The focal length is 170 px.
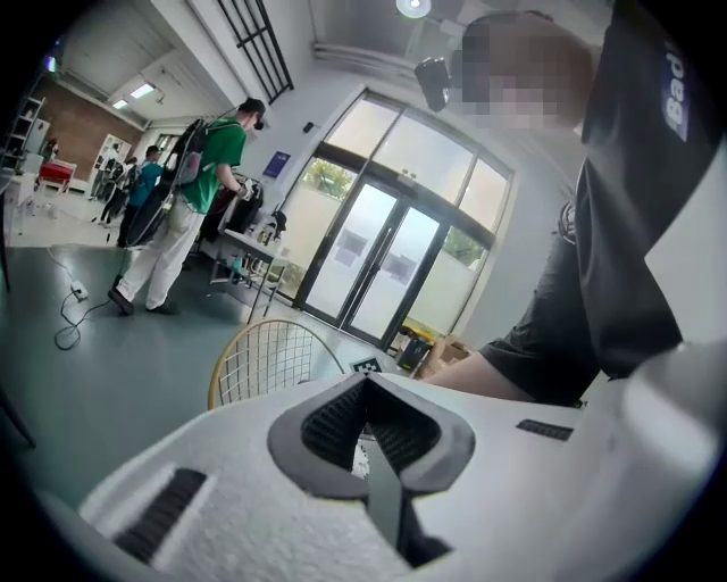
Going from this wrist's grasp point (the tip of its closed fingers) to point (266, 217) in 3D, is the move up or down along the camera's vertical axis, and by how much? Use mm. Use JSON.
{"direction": "up", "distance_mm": 1016}

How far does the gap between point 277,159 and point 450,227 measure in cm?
293.1

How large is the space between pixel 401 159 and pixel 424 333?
288.2 centimetres

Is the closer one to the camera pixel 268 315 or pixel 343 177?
pixel 268 315

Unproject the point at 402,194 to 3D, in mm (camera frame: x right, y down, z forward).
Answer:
(625, -1524, 2502)

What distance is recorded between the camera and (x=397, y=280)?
2.621 metres

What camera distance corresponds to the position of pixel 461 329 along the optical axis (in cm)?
244.8

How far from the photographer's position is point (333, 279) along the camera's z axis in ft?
8.481

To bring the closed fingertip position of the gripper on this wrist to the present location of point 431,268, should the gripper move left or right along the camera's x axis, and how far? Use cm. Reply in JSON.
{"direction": "right", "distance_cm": 106.6}

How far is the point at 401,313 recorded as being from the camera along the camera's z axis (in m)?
2.641

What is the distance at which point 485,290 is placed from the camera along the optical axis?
2.367 metres

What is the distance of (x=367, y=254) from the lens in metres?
2.573

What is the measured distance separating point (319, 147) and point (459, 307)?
140.83 inches

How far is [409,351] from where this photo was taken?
2.344 metres

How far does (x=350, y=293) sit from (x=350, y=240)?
2.676 ft

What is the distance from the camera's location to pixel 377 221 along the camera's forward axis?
2541mm

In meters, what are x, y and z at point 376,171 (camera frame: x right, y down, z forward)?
(0.209, -1.908, 2.421)

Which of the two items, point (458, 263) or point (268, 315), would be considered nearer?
point (268, 315)

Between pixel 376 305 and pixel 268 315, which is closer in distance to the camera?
pixel 268 315

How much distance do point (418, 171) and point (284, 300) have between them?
3.076 m

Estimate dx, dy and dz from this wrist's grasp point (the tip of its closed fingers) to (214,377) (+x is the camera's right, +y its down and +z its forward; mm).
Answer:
(-278, 106, 123)

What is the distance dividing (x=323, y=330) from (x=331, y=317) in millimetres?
302

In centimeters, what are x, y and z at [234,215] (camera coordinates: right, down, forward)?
(-168.8, -98.3, 183.7)

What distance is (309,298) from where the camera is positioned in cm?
259.3

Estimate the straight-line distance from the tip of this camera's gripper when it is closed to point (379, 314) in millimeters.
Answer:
2577
